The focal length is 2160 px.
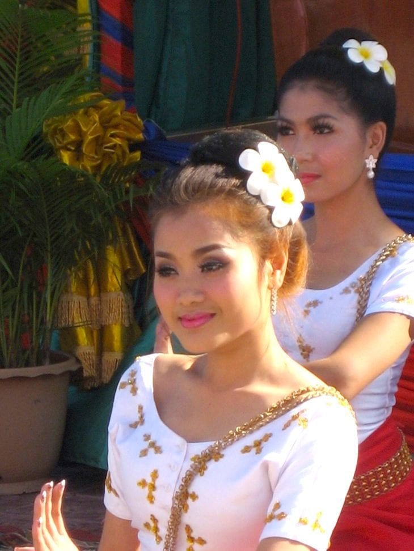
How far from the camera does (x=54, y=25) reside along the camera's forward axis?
8.13m

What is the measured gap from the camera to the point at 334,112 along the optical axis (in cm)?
474

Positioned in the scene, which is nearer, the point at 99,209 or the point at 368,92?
the point at 368,92

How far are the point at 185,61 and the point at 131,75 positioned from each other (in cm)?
37

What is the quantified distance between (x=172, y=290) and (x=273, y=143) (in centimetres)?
42

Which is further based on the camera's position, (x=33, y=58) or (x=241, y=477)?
(x=33, y=58)

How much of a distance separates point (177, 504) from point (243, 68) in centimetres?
552

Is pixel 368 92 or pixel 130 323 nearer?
pixel 368 92

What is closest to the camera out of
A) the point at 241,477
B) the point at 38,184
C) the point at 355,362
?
the point at 241,477

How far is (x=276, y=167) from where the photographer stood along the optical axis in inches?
150

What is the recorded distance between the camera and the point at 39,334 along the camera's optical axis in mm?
8312

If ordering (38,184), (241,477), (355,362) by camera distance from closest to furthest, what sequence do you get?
(241,477) < (355,362) < (38,184)

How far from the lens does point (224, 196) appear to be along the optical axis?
3.69 metres

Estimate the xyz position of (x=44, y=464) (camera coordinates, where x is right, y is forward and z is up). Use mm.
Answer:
(-623, 8273, -724)

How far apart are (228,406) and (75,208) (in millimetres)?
4330

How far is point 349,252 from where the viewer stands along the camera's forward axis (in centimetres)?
468

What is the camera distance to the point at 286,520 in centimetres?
328

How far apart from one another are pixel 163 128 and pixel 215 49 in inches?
15.7

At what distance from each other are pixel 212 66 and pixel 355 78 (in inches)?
161

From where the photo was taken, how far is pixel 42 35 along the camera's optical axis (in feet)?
27.2

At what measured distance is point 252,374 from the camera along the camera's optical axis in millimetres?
3674

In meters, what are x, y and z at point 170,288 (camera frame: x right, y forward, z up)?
(-0.06, 3.61, -0.02)

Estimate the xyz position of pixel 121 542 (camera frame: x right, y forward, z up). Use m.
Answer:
(-0.15, 3.87, -0.48)
